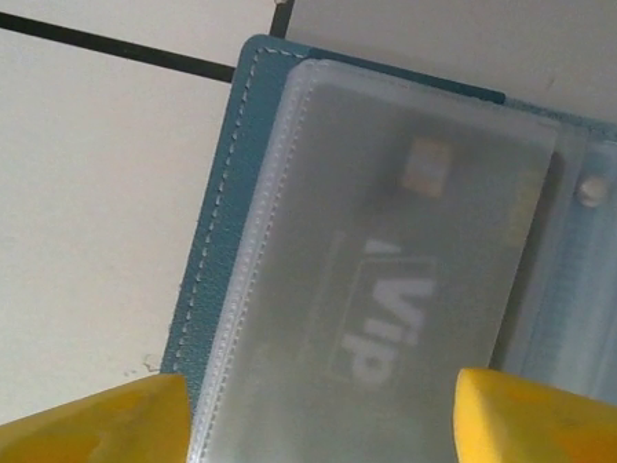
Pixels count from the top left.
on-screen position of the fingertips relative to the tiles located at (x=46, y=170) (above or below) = below
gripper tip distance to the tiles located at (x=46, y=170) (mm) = 87
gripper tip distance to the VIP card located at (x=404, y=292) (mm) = 31
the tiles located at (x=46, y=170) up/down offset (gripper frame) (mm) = up by 20
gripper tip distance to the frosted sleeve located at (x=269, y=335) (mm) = 27
